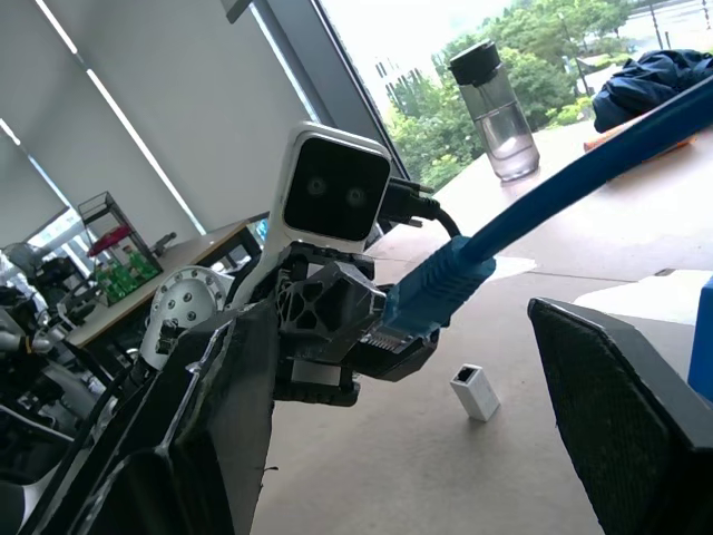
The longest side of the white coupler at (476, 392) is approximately 37 mm.
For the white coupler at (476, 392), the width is 22 mm.
